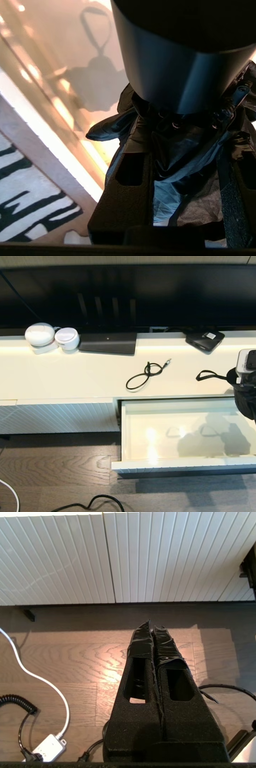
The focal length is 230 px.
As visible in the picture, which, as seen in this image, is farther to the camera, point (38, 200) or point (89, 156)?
point (38, 200)

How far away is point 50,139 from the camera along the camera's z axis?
293 millimetres

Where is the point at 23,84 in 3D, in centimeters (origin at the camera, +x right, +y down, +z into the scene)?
(-11.2, -4.8, 27.3)

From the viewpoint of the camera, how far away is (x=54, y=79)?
36.3 centimetres

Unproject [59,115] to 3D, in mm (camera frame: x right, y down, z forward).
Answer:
(-90, -16, 330)

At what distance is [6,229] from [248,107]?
100.7cm

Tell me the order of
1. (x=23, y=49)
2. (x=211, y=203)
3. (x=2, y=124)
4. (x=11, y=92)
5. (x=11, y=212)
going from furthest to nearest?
(x=11, y=212)
(x=2, y=124)
(x=23, y=49)
(x=11, y=92)
(x=211, y=203)

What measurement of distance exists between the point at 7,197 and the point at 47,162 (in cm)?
18.2

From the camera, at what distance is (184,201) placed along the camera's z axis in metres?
0.12

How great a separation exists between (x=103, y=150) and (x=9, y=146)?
44.8 cm

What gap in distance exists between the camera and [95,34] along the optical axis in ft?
1.18

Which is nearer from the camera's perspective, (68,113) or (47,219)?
(68,113)

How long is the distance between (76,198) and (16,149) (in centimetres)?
29.5

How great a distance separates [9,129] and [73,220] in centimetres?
45.5

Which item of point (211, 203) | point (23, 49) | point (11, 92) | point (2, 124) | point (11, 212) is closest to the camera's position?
point (211, 203)

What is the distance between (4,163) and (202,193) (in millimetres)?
776

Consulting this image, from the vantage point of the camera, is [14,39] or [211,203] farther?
[14,39]

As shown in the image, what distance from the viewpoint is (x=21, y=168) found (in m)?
0.79

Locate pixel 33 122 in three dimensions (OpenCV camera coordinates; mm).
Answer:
(-104, -7, 277)

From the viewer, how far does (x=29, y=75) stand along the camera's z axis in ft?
0.97

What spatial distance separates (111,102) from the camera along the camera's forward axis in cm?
42.5

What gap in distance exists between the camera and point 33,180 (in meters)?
0.83

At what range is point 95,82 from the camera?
1.314 ft
